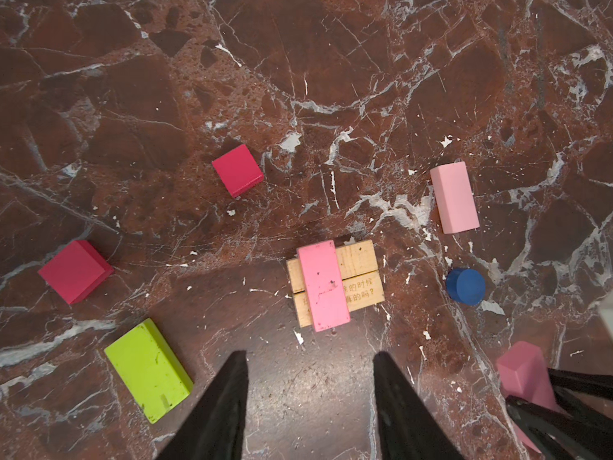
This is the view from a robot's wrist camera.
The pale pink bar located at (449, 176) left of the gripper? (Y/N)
N

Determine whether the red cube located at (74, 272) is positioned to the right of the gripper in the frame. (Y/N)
N

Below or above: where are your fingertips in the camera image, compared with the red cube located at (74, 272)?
The fingertips appear below the red cube located at (74, 272) in the camera image.

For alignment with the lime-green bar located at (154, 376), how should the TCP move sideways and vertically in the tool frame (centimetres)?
11.2 centimetres to the left and 10.0 centimetres down to line up with the lime-green bar located at (154, 376).

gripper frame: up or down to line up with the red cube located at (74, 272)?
For pointing at the red cube located at (74, 272), the required vertical shift in the gripper's frame is down.

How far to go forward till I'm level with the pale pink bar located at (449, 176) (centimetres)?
Around 18.4 centimetres forward.

